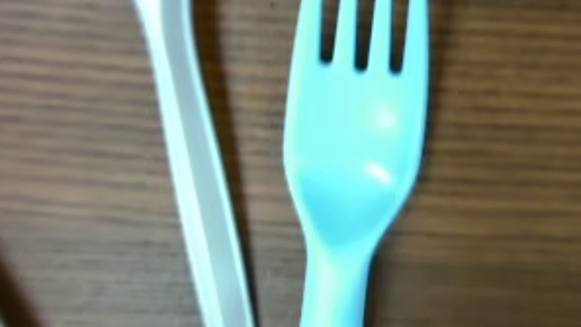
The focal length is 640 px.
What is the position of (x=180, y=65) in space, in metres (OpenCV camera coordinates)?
(-0.019, -0.017, 0.119)

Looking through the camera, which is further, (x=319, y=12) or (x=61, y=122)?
(x=61, y=122)

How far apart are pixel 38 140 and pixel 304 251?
0.191 ft

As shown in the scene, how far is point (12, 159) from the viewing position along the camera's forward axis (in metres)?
0.142

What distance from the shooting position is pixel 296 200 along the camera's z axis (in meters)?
0.124

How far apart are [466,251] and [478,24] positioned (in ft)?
0.152

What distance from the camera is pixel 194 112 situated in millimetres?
123

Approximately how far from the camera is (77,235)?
0.146 metres

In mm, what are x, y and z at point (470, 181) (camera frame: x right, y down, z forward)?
(36, 3, 123)

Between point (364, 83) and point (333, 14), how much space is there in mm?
14

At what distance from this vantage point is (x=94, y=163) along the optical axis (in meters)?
0.138

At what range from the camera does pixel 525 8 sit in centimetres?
11.0

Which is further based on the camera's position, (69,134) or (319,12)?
(69,134)

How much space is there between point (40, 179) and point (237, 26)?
0.055m

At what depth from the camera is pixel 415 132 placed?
114 mm

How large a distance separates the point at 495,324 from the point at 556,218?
2.8 centimetres

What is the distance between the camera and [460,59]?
11.5 centimetres

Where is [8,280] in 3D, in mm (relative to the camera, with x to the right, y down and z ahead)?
(-63, 27, 154)

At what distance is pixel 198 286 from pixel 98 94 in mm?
44

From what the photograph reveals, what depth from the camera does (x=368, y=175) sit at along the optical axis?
0.118m
